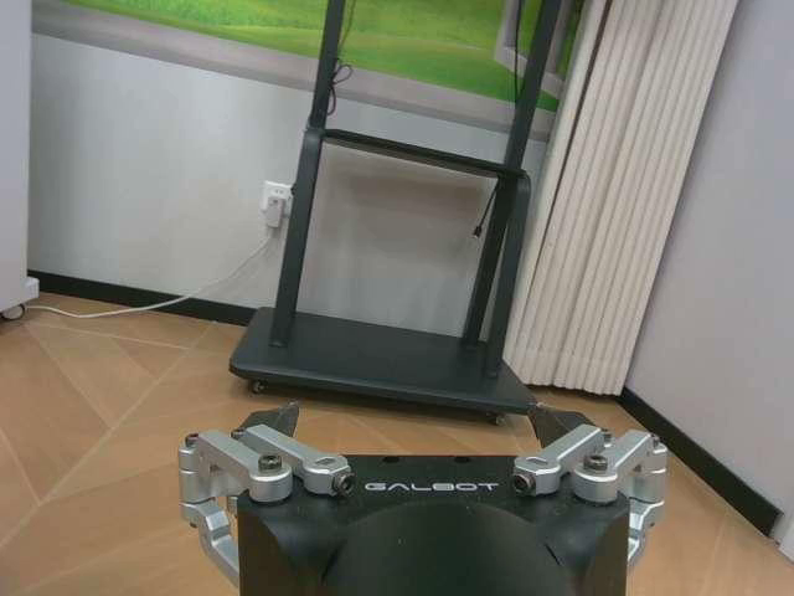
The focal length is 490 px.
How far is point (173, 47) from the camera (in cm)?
125.6
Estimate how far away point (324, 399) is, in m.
1.10
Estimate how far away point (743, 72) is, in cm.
117.9
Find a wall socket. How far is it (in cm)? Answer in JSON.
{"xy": [277, 195], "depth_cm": 135.5}
